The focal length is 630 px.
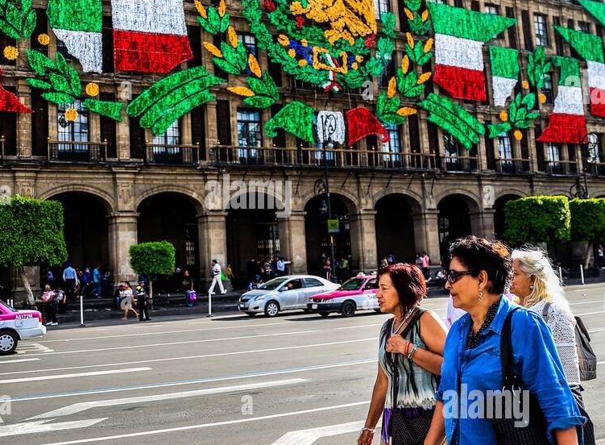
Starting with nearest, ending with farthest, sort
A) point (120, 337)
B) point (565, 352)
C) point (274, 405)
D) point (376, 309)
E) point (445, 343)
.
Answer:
1. point (445, 343)
2. point (565, 352)
3. point (274, 405)
4. point (120, 337)
5. point (376, 309)

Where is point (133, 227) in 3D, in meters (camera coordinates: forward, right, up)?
(30.43, -8.39, -0.27)

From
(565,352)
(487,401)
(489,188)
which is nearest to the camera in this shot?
(487,401)

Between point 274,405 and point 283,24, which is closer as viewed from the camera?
point 274,405

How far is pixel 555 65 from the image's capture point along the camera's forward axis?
155ft

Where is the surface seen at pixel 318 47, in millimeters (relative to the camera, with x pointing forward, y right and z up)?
(36026, 852, 9891)

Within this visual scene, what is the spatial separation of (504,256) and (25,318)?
52.2 feet

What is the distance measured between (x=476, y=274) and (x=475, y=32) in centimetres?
4292

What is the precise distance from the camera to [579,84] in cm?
4812

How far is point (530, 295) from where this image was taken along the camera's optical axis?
447cm

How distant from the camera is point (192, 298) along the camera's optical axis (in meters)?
28.6

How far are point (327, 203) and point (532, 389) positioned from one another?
94.7 ft

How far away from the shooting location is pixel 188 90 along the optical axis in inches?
1286

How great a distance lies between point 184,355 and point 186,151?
20452mm

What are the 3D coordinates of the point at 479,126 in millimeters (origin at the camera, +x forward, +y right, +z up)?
(42454, 11522, 6238)

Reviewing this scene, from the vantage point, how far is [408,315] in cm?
380

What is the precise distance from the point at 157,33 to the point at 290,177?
10306 mm

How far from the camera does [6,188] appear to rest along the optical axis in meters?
27.7

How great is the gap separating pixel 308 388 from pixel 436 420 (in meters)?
6.66

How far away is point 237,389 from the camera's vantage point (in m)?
9.82

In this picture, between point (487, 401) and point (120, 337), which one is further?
point (120, 337)

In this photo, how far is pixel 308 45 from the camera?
35.8m
